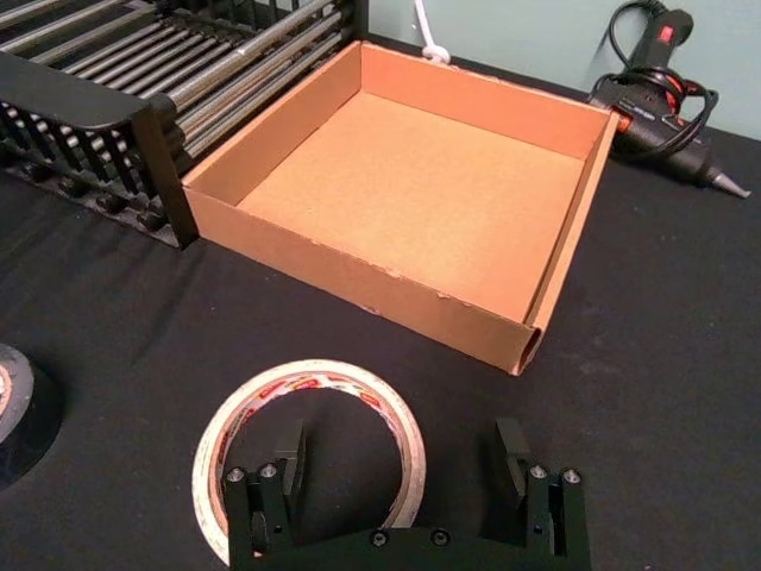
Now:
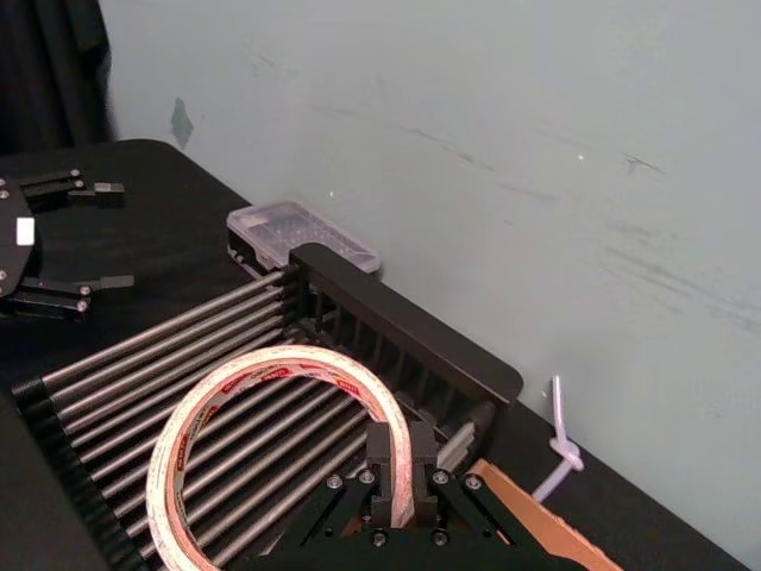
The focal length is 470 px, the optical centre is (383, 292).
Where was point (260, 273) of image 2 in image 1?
out of view
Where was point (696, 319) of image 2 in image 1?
out of view
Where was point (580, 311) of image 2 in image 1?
out of view
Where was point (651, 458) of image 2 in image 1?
[502, 34]
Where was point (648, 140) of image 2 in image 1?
out of view
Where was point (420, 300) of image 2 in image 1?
out of view
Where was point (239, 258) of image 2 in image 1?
out of view
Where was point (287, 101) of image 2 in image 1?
out of view
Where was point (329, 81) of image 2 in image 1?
out of view
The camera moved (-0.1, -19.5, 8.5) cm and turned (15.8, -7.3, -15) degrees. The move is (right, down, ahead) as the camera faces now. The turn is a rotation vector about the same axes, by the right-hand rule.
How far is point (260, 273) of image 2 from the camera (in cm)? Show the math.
Match in image 1: out of view, so can't triangulate
Depth by eye ≈ 48.6 cm
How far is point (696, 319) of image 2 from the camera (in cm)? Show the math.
Match in image 1: out of view, so can't triangulate
Depth by eye ≈ 29.4 cm
